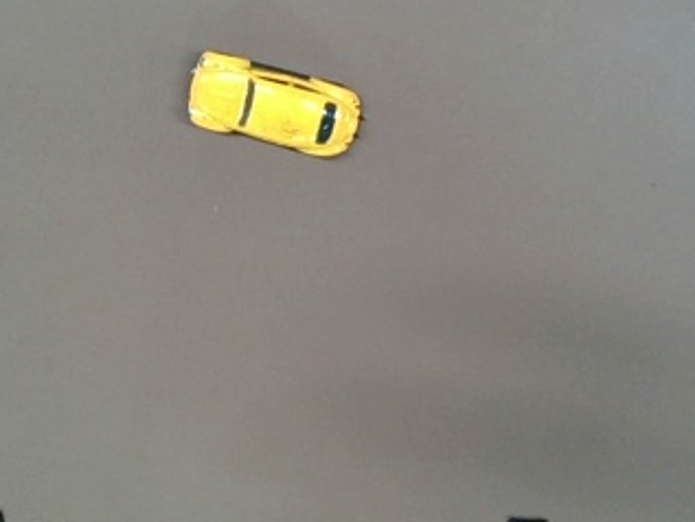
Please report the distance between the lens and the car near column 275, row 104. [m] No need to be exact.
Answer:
0.51 meters.
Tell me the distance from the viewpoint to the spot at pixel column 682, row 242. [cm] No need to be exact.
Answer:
57 centimeters.
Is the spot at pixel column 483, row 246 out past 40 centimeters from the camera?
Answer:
Yes.
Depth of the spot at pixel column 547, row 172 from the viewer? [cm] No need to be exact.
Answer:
56 centimeters.
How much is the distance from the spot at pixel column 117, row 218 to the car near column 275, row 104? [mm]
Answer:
138 millimeters.
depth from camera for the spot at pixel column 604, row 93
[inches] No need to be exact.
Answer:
21 inches.
